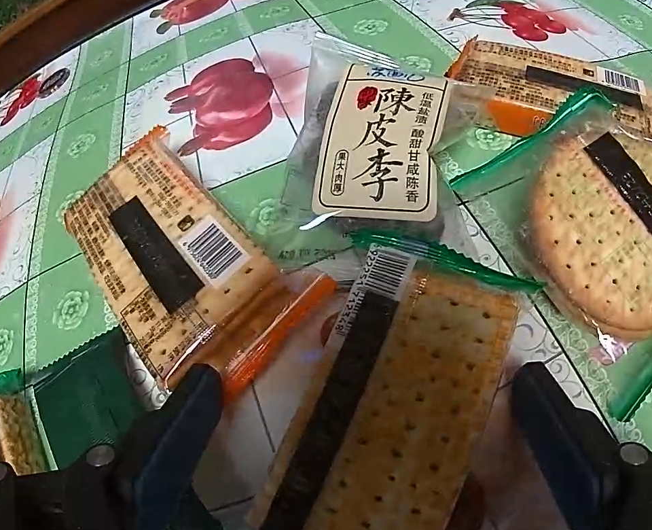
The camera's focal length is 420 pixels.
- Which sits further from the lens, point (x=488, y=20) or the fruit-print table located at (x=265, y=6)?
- The fruit-print table located at (x=265, y=6).
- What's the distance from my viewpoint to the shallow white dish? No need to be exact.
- Can't see any shallow white dish.
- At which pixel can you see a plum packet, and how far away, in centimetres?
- (x=374, y=142), 13 cm
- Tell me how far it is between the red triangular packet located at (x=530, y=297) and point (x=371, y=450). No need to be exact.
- Not in this picture.
